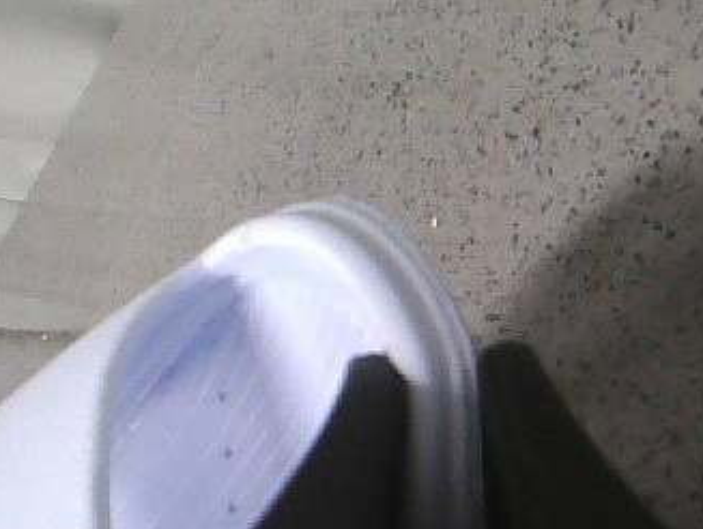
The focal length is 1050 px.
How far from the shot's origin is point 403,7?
13.75 inches

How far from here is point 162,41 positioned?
0.575 metres

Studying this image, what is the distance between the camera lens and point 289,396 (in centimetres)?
16.8

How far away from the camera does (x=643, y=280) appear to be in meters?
0.235

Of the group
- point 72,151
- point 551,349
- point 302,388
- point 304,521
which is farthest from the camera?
point 72,151

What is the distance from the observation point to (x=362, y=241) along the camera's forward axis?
0.447 feet

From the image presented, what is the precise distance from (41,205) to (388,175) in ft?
1.559

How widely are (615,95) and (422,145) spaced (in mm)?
88

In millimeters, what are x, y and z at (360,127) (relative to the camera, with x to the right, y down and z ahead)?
(3, -47, 364)

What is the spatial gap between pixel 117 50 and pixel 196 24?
0.461ft

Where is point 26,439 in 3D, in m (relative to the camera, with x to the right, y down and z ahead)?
(-0.029, 0.016, 0.103)

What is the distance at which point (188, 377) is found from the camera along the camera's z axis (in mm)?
175

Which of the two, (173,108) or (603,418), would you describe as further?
(173,108)

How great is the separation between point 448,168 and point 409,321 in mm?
201

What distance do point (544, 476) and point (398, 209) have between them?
252mm

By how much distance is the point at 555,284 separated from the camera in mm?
262

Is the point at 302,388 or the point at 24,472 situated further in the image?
the point at 302,388

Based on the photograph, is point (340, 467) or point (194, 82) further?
point (194, 82)

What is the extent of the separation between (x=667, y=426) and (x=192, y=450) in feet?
0.340

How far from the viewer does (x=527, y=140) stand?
0.279 meters

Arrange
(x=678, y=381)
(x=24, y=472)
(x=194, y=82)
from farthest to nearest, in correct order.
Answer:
1. (x=194, y=82)
2. (x=678, y=381)
3. (x=24, y=472)

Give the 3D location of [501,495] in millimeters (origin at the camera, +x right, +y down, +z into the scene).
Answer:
(12, 18, 87)

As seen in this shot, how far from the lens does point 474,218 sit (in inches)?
11.69
